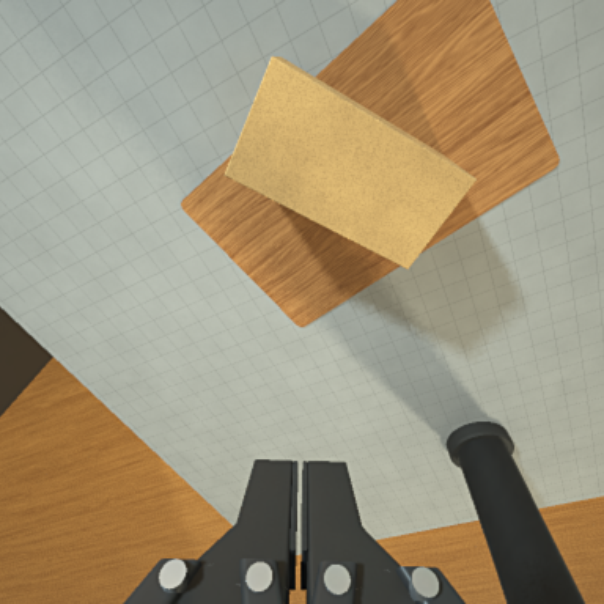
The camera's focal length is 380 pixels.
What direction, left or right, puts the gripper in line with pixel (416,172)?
right
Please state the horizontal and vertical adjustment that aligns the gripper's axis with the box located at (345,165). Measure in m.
0.029 meters right, 0.027 meters up
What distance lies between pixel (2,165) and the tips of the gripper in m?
0.446 meters
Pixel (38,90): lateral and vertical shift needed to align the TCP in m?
0.240 meters left, 0.072 meters up
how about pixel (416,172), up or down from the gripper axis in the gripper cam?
up
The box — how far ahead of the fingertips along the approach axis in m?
0.234 meters
